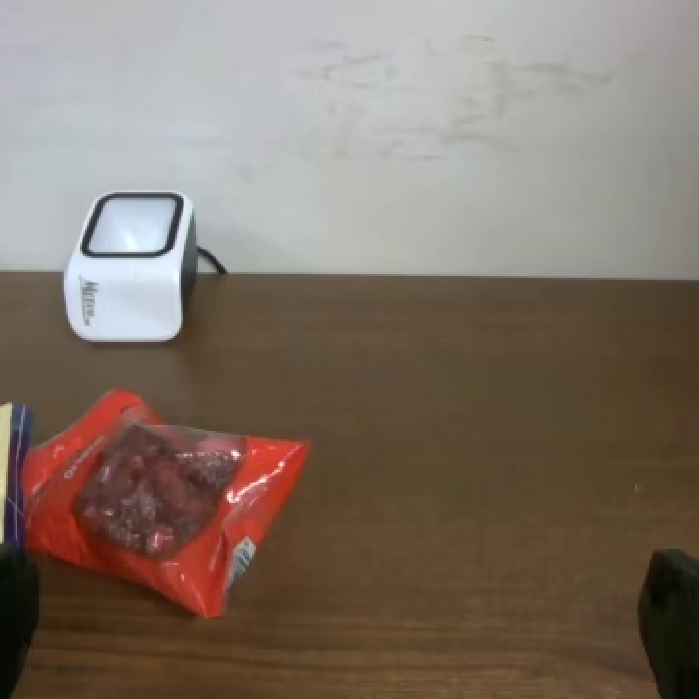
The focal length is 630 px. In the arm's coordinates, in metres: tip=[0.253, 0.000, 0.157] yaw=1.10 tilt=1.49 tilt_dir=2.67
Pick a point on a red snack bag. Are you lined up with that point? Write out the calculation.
Red snack bag: at (154, 496)
Where the gripper would land if lowered straight down: below the picture
Error right in the picture ≈ -0.085 m
Error up in the picture ≈ 0.155 m
Picture right, in the arm's axes = (cos(yaw), sin(yaw)) = (cos(1.10), sin(1.10)) = (0.454, 0.891)
Picture up, in the arm's axes = (-sin(yaw), cos(yaw)) = (-0.891, 0.454)
Move = error right × picture right + error up × picture up = -0.085 × (0.454, 0.891) + 0.155 × (-0.891, 0.454) = (-0.177, -0.005) m
Goal = tip + move = (0.253, 0.000) + (-0.177, -0.005) = (0.076, -0.005) m
Distance to move = √((-0.177)² + (-0.005)²) = 0.177 m
Lined up (within 0.02 m)? 0.177 ≥ 0.02, so no
